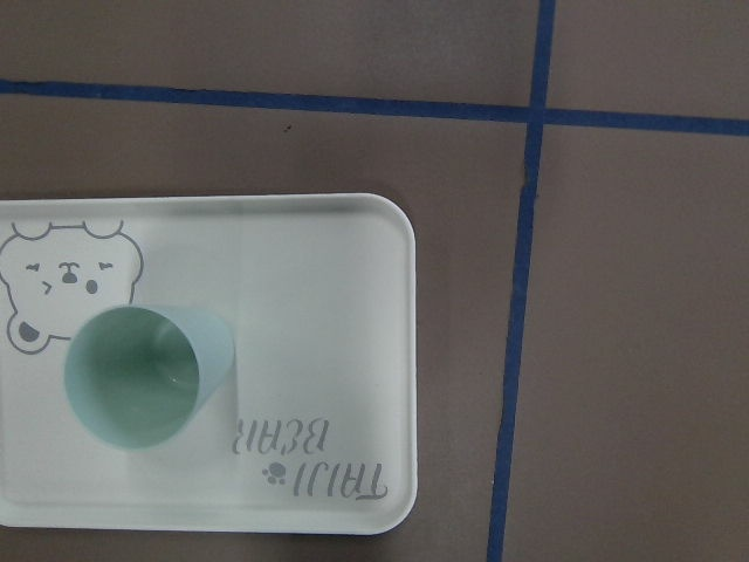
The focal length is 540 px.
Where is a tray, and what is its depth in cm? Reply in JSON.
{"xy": [300, 445], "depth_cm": 36.2}
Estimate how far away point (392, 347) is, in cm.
35.4
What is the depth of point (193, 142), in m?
0.357
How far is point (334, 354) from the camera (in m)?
0.357
